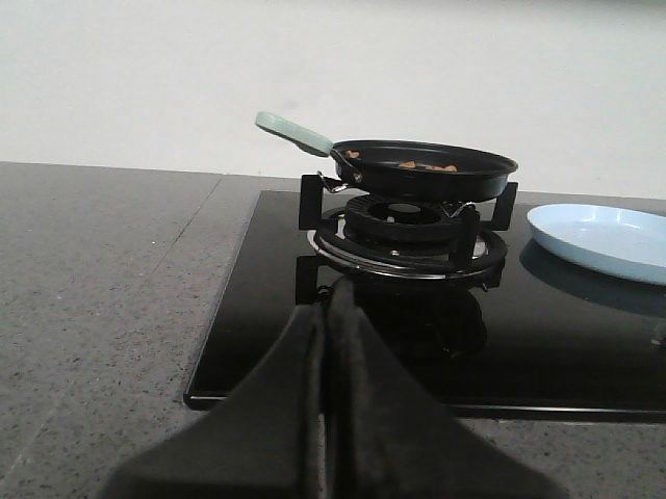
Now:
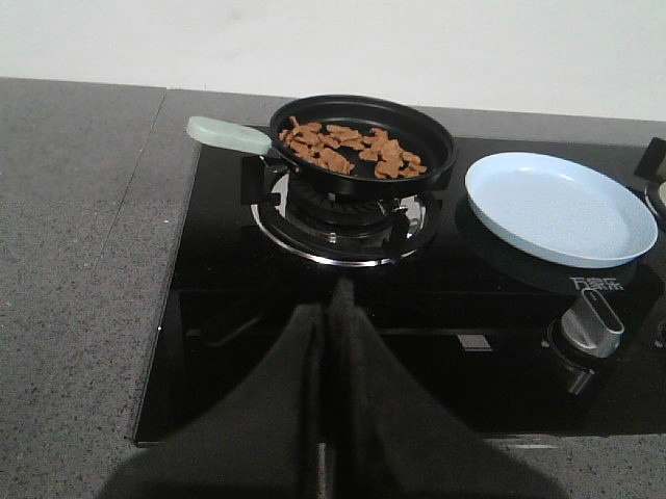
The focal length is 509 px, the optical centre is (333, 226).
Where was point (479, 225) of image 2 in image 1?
[549, 257]
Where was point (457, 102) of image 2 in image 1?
hidden
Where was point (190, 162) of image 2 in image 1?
[247, 214]
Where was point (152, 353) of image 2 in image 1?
[207, 334]
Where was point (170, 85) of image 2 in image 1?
[226, 172]
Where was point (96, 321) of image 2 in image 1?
[148, 312]
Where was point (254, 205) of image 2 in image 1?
[311, 231]
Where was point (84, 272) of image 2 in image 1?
[138, 279]
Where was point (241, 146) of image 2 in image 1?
[305, 137]
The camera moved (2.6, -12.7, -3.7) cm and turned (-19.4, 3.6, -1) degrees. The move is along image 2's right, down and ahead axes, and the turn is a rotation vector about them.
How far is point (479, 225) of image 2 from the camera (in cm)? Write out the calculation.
Same point in image 1: (549, 257)
Lens distortion: small
Corrected for the turn = (549, 257) rotated by (19.4, -3.6, 1) degrees = (520, 86)
Disparity in y = 86 - 225 = -139 px
Pixels from centre = 86 - 226 = -140 px
Depth = (focal length * move down - pixels from centre * move ahead) / disparity = (509 * (-12.7) - (-140) * (-3.7)) / (-139) = (-6464.3 - 518) / (-139) = -6982.3 / (-139) = 50.2 cm
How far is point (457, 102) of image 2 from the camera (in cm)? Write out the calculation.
Same point in image 1: hidden, so can't triangulate
Estimated depth ~ 75.0 cm
